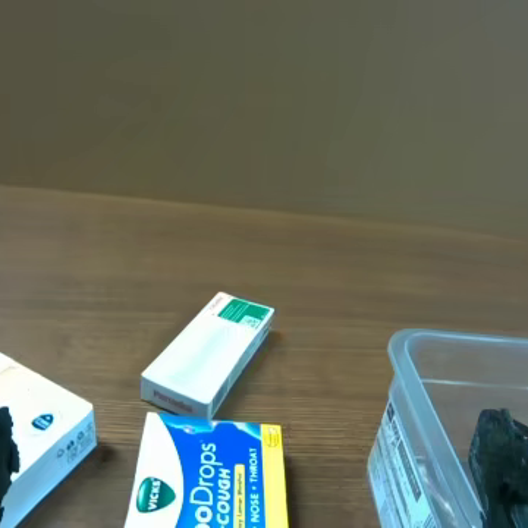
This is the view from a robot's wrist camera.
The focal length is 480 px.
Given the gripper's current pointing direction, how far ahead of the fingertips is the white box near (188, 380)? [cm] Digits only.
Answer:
17.0
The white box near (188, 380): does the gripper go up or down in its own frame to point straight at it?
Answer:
down
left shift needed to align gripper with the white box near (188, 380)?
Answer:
Yes.
